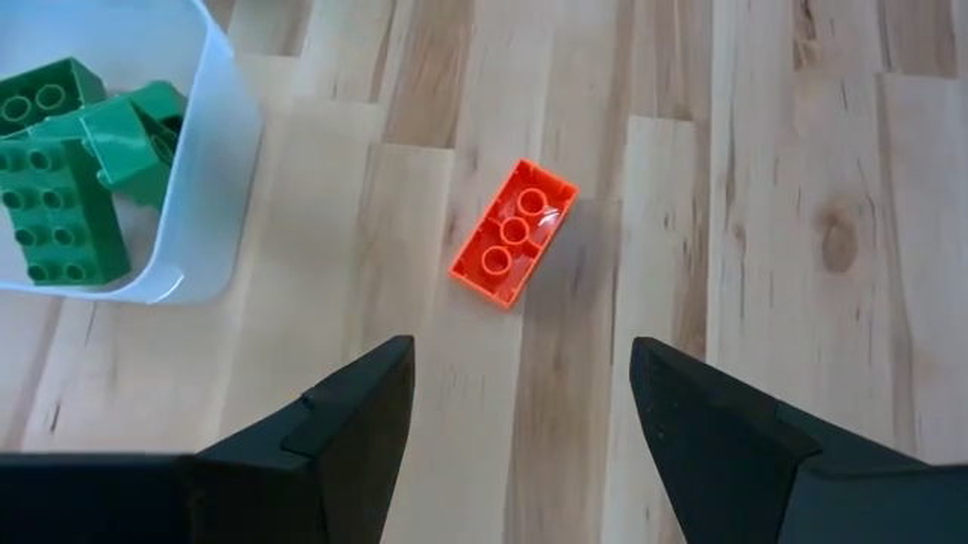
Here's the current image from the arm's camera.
**In the camera's view, would moving the gripper a little to the right bring it sideways nearer to the green brick at (132, 144)? Format: JSON**
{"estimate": "no"}

**Should a centred tool travel towards or away from the left side of the frame to grab the green block at (58, 204)? Format: JSON**
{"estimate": "towards"}

**Which sideways direction, right or left, would not bring the gripper nearer to the green brick at (132, 144) as the camera sees it? Format: JSON**
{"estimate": "right"}

